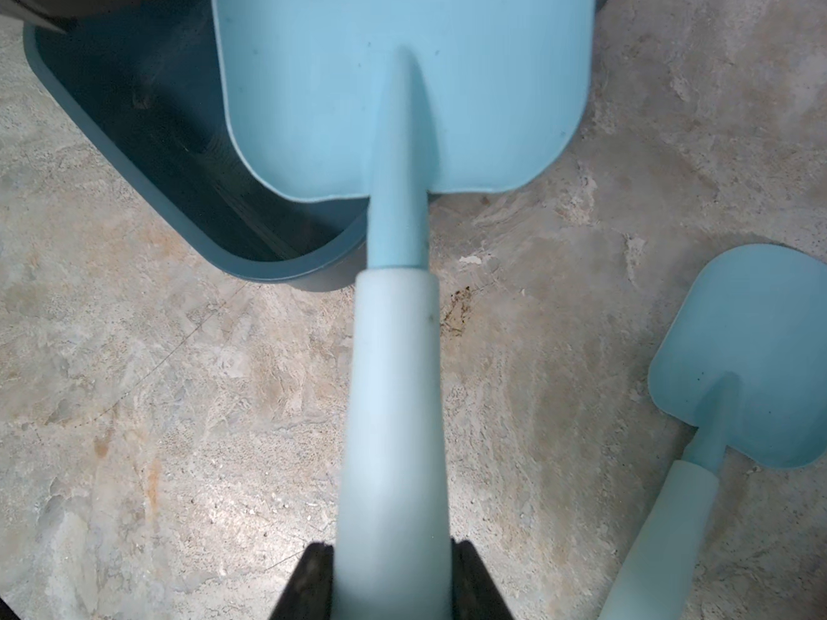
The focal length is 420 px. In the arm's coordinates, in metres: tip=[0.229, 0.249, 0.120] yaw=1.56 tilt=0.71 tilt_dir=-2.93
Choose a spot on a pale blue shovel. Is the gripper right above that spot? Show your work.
Pale blue shovel: at (771, 346)
Spot straight below the gripper: (381, 565)
Gap right in the picture ≈ 0.153 m
Gap up in the picture ≈ 0.063 m
Picture right, in the arm's axes = (cos(yaw), sin(yaw)) = (cos(1.56), sin(1.56)) = (0.011, 1.000)
Picture up, in the arm's axes = (-sin(yaw), cos(yaw)) = (-1.000, 0.011)
Move = gap right * picture right + gap up * picture up = 0.153 * (0.011, 1.000) + 0.063 * (-1.000, 0.011) = (-0.061, 0.154) m
New position = tip + move = (0.229, 0.249) + (-0.061, 0.154) = (0.168, 0.403) m
Distance to move = sqrt((-0.061)^2 + 0.154^2) = 0.166 m
Lined up (within 0.02 m)? 0.166 >= 0.02, so no
